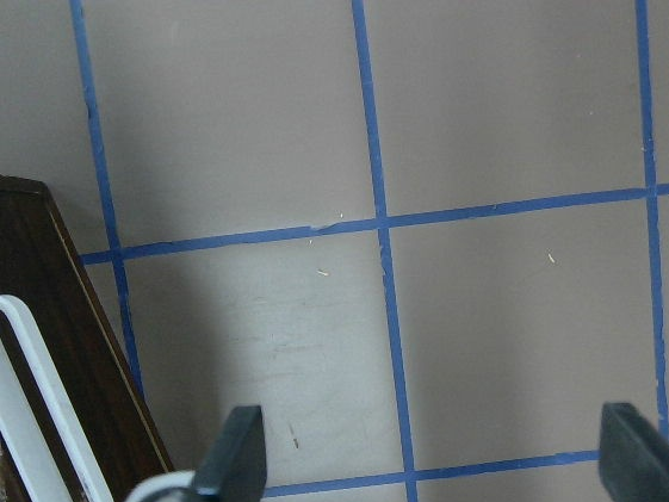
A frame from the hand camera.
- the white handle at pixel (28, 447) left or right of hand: Left
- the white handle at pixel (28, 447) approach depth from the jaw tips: 15.2 cm
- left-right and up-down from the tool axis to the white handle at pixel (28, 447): 23.2 cm left / 9.3 cm down
